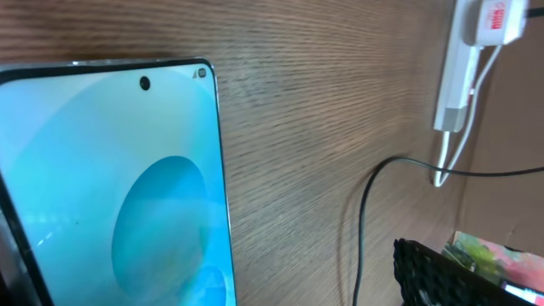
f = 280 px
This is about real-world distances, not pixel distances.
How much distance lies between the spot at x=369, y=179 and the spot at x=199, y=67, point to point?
179 mm
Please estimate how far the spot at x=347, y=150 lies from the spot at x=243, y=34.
115 mm
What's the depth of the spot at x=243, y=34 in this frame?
112 mm
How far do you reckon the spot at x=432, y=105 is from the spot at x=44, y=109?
356 mm
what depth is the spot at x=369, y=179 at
231 mm
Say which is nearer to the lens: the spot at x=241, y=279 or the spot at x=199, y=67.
the spot at x=199, y=67
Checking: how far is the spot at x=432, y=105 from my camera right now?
322 mm
